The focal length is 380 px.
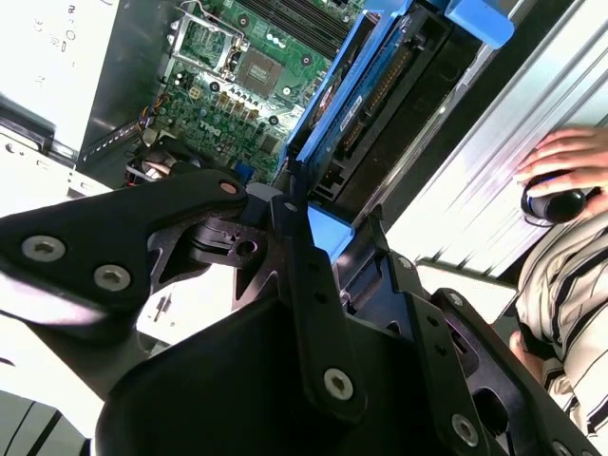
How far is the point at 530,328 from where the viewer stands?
756mm

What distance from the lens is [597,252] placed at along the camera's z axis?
0.603 m

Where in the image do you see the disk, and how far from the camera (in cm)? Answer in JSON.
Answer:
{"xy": [366, 81], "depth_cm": 12.6}

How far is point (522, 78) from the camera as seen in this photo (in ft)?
1.346

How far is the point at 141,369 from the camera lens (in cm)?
6.0

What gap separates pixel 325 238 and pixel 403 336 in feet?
0.171

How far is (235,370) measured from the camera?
6.7 centimetres

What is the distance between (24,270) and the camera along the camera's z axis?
60 millimetres

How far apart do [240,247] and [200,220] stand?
2.0 centimetres

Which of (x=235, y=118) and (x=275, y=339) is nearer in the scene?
(x=275, y=339)

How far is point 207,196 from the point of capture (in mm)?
101

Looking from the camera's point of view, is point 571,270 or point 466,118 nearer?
point 466,118

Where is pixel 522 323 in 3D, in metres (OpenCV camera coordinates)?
(0.465, 0.206, 0.789)

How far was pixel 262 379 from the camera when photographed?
6.8cm

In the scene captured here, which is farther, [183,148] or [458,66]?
[183,148]

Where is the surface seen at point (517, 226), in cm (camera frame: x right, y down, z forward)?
(28.9, 0.1, 50.2)

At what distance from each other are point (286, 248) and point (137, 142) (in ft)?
1.253

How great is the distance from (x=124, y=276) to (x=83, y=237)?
12 millimetres
